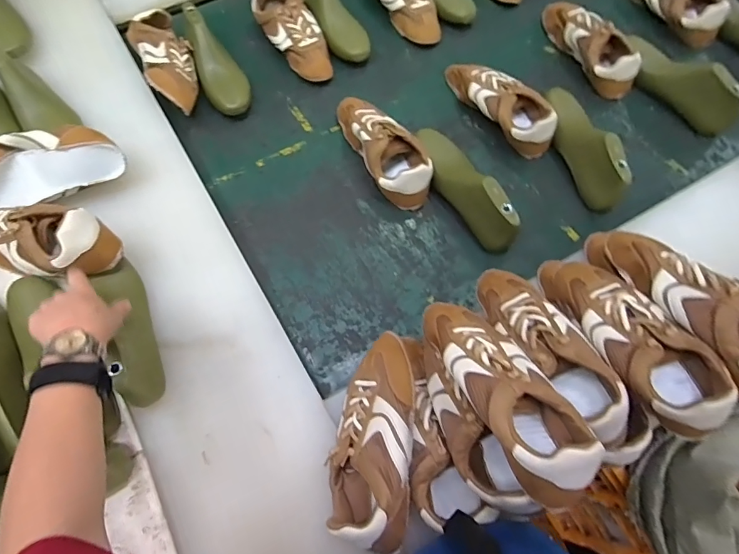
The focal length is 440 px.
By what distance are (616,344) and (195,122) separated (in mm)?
749

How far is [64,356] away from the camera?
377 millimetres

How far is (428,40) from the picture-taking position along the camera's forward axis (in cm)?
89.8

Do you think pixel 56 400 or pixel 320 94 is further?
pixel 320 94

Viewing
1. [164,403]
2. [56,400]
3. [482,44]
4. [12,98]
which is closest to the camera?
[56,400]

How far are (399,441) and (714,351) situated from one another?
36.4 centimetres

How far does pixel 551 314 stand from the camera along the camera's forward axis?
554 millimetres

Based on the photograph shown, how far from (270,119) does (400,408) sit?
1.904 feet

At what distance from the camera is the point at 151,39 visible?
0.75m

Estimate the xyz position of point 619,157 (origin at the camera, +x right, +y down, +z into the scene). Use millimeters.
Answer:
(389, -188, 728)

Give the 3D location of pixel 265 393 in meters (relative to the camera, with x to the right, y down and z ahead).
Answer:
(-0.140, 0.155, 0.573)

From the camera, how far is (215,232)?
657mm

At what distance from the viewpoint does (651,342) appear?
525mm

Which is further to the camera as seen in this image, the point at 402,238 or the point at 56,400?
the point at 402,238

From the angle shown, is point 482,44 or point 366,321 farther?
point 482,44

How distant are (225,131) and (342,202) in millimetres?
264

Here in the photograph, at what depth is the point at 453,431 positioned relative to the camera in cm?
49.8

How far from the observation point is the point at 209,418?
55.3 centimetres

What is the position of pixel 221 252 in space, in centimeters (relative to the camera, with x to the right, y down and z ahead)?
(-22.3, -3.6, 63.9)

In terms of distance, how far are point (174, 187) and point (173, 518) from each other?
469mm

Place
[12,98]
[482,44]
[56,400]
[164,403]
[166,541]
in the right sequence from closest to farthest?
[56,400]
[166,541]
[164,403]
[12,98]
[482,44]

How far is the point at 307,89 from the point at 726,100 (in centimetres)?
76.2

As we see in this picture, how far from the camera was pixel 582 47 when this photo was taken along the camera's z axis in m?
0.88
